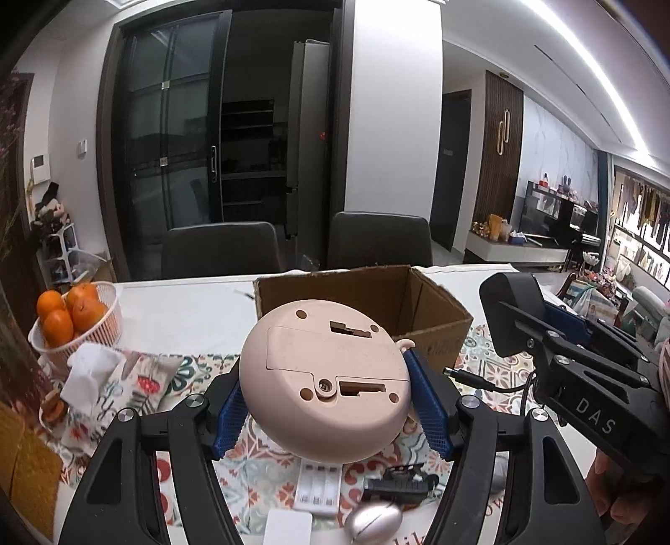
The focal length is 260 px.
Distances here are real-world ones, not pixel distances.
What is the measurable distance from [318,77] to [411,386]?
170.6cm

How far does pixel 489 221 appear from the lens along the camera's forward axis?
7.715ft

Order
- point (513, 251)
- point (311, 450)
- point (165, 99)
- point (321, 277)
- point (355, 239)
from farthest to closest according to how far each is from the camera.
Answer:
point (513, 251), point (165, 99), point (355, 239), point (321, 277), point (311, 450)

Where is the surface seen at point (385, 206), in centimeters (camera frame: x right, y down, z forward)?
(32.3, -47.6, 148.9)

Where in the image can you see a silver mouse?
(372, 521)

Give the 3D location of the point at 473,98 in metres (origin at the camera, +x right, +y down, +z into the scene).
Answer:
(1.596, -2.102, 1.999)

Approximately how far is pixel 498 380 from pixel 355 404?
1.357 ft

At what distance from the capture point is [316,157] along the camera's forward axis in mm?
1463

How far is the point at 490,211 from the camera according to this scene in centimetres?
250.4

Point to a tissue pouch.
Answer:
(117,385)

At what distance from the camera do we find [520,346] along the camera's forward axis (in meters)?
0.108

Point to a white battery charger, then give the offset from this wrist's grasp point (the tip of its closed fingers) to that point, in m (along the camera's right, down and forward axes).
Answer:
(318,486), offset (-0.015, 0.183, 0.085)

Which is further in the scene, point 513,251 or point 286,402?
point 513,251

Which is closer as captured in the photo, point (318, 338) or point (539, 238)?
point (318, 338)

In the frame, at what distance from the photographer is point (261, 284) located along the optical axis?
31.9 centimetres

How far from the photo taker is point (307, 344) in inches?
3.44

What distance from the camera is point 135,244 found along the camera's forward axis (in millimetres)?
1356

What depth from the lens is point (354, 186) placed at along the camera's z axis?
139.1cm

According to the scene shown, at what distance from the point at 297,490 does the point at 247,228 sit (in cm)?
64.4

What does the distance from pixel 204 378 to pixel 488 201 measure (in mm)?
3074

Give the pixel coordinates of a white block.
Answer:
(289, 528)
